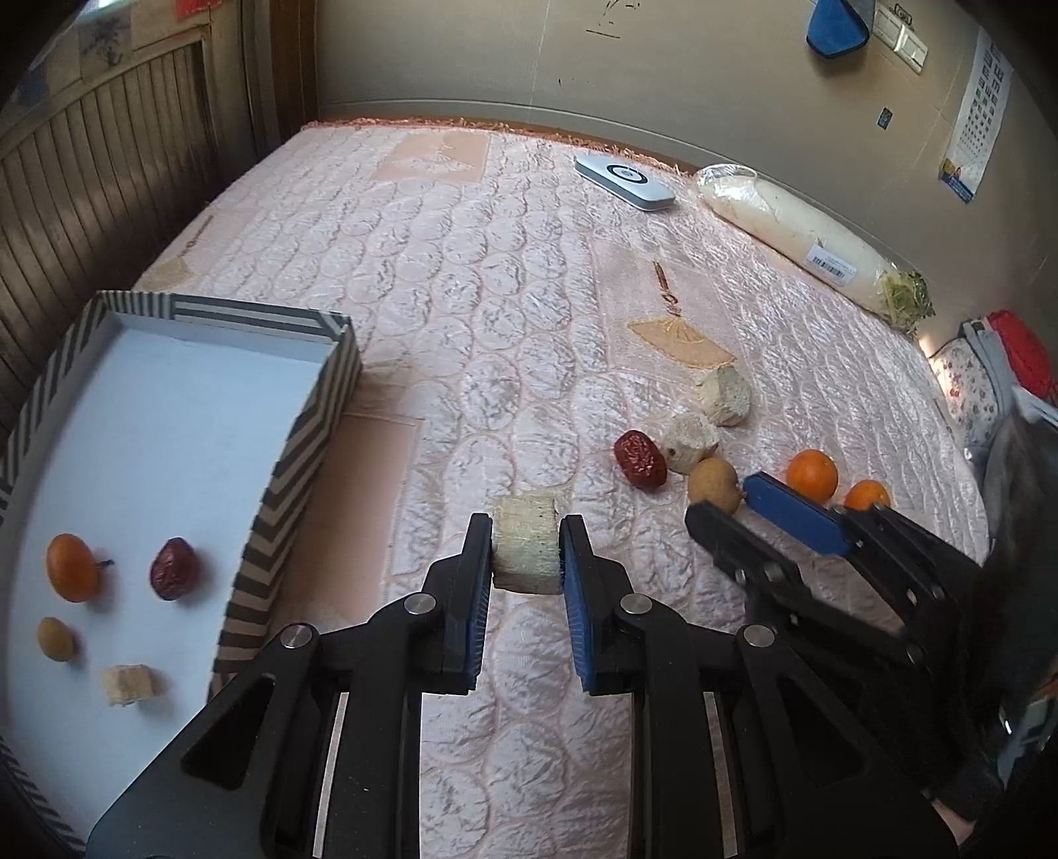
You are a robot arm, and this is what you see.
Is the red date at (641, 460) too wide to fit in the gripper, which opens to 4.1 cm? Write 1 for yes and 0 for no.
0

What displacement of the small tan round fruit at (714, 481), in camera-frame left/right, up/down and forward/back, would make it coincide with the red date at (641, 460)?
Left 3.2 cm, up 0.9 cm, forward 1.0 cm.

